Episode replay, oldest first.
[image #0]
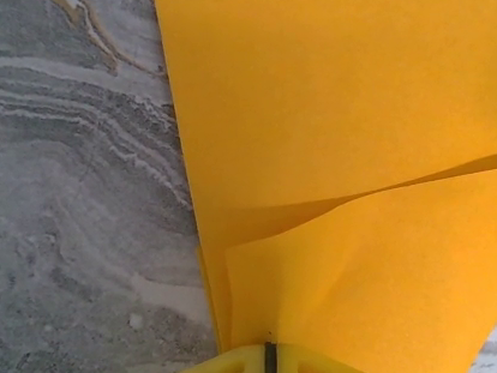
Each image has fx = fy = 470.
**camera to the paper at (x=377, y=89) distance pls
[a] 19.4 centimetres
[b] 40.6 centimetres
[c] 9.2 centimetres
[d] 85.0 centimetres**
[c] 9.2 centimetres

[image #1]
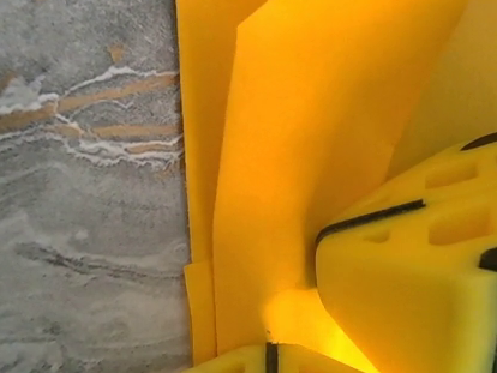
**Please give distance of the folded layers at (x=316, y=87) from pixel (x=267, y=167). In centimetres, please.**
1.8 centimetres

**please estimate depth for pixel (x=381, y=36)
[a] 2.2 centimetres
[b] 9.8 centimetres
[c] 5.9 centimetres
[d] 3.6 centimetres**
[b] 9.8 centimetres

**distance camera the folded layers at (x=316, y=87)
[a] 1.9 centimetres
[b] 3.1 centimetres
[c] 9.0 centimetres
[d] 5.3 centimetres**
[c] 9.0 centimetres

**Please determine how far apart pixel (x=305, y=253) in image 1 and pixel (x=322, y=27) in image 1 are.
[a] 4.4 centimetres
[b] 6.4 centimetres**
[a] 4.4 centimetres

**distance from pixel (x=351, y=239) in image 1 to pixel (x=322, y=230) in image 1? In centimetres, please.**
0.9 centimetres

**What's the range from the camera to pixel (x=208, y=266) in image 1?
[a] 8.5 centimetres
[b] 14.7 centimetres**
[a] 8.5 centimetres

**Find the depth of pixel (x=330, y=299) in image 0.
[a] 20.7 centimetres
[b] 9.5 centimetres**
[b] 9.5 centimetres

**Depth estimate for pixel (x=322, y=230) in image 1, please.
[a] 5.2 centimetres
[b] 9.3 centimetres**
[b] 9.3 centimetres

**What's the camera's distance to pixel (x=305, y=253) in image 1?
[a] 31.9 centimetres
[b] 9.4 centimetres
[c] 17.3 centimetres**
[b] 9.4 centimetres

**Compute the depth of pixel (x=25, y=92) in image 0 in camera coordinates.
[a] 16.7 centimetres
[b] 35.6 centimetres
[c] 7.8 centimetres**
[c] 7.8 centimetres

